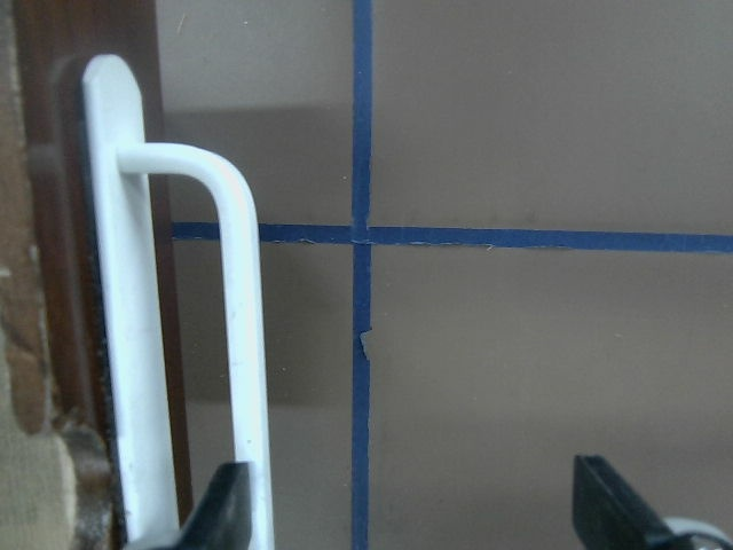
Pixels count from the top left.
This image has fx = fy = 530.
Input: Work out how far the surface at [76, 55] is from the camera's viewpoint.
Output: 13.2 cm
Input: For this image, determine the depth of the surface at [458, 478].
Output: 30.9 cm
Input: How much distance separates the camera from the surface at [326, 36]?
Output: 27.7 cm
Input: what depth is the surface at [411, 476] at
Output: 31.0 cm
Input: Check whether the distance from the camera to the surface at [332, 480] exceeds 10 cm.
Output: yes
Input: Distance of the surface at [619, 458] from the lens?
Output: 30.4 cm
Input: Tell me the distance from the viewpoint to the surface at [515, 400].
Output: 30.1 cm
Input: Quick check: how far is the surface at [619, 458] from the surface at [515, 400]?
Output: 7.0 cm
